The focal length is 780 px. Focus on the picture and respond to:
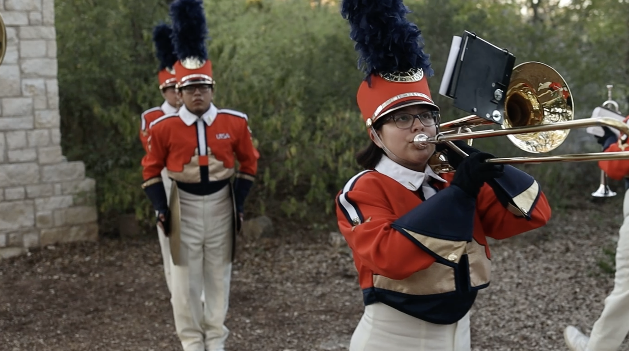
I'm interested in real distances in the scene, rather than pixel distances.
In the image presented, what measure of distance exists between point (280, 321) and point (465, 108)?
4101 mm

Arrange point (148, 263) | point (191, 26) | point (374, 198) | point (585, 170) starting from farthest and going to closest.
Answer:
point (585, 170) > point (148, 263) > point (191, 26) > point (374, 198)

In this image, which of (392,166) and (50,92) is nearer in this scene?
(392,166)

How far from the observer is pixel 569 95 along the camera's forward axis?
9.22 ft

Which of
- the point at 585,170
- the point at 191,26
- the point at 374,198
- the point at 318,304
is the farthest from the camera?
the point at 585,170

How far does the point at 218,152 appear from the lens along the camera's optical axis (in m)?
5.32

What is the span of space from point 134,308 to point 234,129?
213cm

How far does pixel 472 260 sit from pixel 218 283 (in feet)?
9.86

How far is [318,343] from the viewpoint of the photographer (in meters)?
5.66

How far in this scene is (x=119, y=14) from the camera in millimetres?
9177

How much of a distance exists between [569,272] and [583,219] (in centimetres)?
220

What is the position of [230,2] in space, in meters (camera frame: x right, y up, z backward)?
(-1.22, 2.51, -11.38)

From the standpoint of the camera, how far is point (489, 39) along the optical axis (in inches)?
369

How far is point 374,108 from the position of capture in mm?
2689

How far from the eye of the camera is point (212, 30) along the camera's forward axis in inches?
420

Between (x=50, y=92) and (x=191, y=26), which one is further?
(x=50, y=92)

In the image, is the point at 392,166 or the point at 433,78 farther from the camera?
the point at 433,78

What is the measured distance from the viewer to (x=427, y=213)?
93.6 inches

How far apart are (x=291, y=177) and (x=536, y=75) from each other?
6305 millimetres

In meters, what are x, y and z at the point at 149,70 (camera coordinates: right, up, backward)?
(-1.94, 1.24, -9.28)

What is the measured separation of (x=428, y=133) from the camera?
266cm

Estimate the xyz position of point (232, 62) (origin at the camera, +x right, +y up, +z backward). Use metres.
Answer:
(-0.98, 1.36, -9.43)

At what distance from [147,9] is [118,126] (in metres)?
1.50
